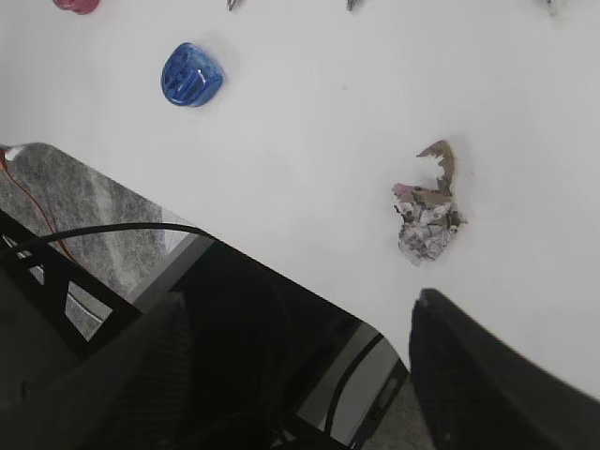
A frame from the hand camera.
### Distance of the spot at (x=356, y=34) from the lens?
30 cm

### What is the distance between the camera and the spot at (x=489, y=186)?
28 cm

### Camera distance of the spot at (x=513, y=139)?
27 cm

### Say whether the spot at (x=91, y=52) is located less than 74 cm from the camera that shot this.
yes

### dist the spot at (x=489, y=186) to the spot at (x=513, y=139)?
3 cm

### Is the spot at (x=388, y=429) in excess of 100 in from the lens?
no

